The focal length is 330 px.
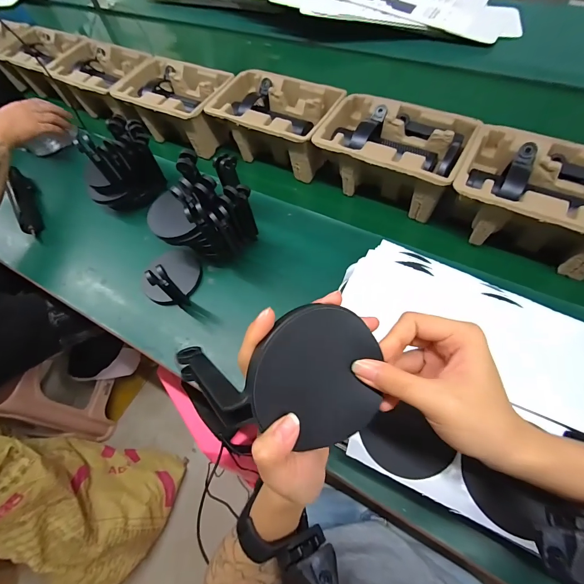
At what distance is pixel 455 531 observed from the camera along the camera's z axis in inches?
14.05

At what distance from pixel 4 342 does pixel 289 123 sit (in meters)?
0.766

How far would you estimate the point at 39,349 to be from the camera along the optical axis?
74.1 cm

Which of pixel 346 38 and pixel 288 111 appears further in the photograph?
pixel 346 38

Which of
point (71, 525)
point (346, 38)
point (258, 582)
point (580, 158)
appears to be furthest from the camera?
point (346, 38)

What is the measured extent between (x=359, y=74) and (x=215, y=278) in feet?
2.991

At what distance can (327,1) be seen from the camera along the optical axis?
0.805 meters

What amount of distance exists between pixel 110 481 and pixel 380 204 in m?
1.061

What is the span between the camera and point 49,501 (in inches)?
30.00

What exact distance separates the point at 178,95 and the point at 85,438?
3.503 ft

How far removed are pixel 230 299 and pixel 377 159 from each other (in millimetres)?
313

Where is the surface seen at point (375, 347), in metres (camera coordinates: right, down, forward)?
(0.059, 0.039, 0.233)

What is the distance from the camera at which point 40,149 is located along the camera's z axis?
0.755m

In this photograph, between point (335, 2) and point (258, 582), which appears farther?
point (335, 2)

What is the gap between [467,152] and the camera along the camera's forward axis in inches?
18.12

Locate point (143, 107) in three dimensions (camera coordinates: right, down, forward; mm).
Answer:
(-292, -365, 635)

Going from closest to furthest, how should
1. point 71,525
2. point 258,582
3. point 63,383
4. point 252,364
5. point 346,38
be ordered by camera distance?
point 252,364 → point 258,582 → point 71,525 → point 346,38 → point 63,383

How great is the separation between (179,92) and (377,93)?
68.2 cm

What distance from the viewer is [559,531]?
219 mm

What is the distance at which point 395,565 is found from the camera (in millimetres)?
384

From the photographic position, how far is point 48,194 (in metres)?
0.689

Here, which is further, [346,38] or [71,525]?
[346,38]

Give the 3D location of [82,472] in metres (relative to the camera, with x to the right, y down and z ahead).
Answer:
(-0.577, 0.495, 0.893)
